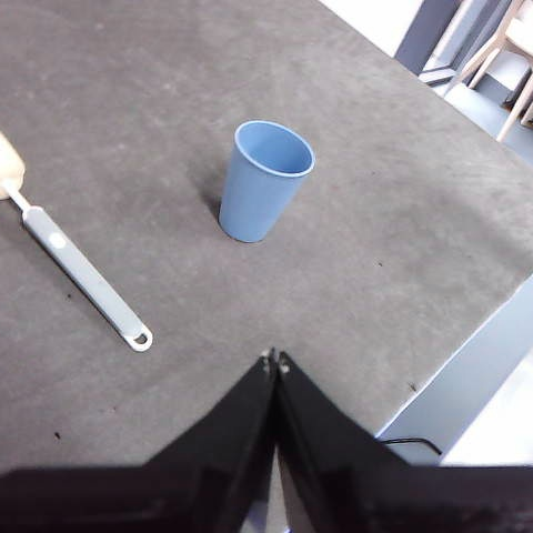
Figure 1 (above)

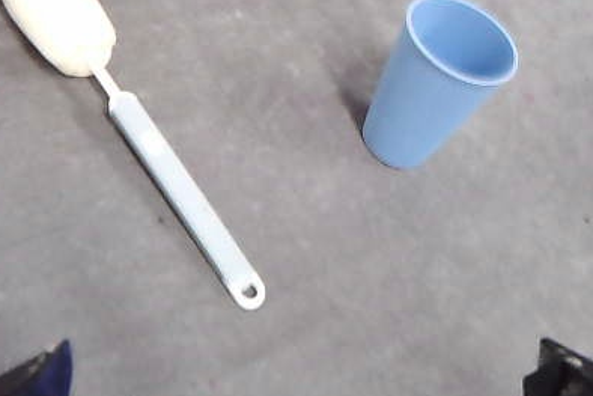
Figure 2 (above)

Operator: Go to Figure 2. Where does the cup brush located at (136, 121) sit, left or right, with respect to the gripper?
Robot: Left
